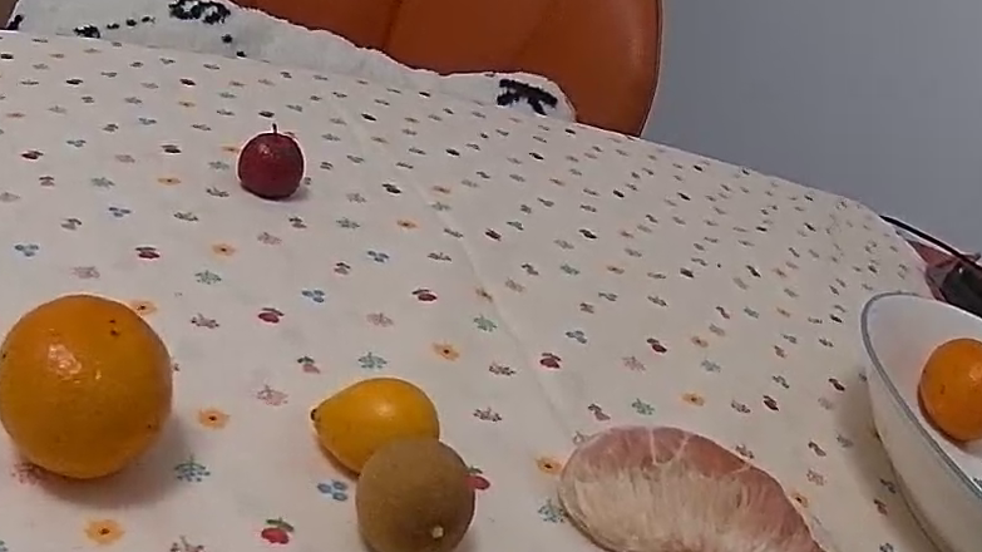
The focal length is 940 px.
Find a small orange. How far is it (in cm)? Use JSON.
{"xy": [966, 383], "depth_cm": 30.6}
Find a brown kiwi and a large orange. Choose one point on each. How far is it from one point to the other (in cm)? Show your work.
Brown kiwi: at (415, 496), depth ≈ 18.8 cm
Large orange: at (80, 371), depth ≈ 17.7 cm
Difference in the image plane ≈ 7.0 cm
Depth difference = 18.8 - 17.7 = 1.1 cm
Total distance = √(difference in the image plane² + depth difference²) = √(7.0² + 1.1²) = 7.1 cm
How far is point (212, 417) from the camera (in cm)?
22.3
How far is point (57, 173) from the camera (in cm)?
30.5
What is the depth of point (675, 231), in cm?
42.2
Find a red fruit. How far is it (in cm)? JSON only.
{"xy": [269, 162], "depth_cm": 32.2}
